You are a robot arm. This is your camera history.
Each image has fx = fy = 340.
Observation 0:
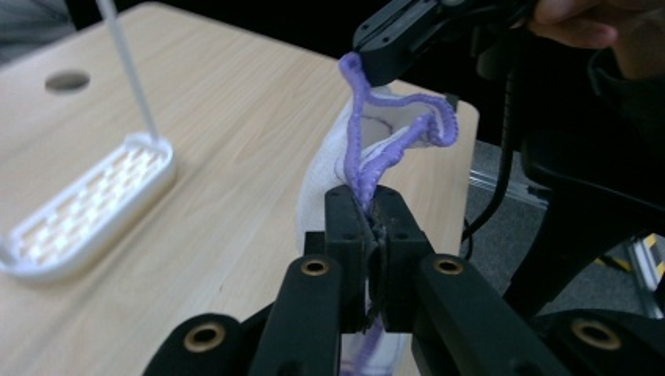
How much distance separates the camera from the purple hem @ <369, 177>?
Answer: 11.4 cm
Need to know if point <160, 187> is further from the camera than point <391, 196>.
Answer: Yes
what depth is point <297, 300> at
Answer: 6.1 cm
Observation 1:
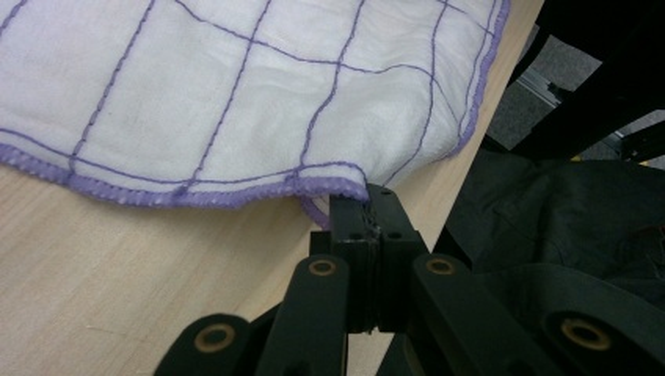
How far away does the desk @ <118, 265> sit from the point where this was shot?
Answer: 12.0 cm
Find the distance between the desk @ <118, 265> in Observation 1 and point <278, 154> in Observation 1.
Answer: 7.0 cm
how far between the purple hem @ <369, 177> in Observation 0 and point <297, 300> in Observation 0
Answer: 6.1 cm
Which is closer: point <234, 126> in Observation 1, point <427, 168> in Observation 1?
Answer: Point <234, 126> in Observation 1
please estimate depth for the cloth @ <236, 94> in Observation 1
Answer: 15.3 cm
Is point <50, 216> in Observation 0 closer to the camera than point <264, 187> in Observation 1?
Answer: No
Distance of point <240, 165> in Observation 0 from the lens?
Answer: 37.8 cm
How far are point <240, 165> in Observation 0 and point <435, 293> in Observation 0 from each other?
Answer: 34.1 cm
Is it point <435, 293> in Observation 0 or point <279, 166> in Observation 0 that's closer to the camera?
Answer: Point <435, 293> in Observation 0
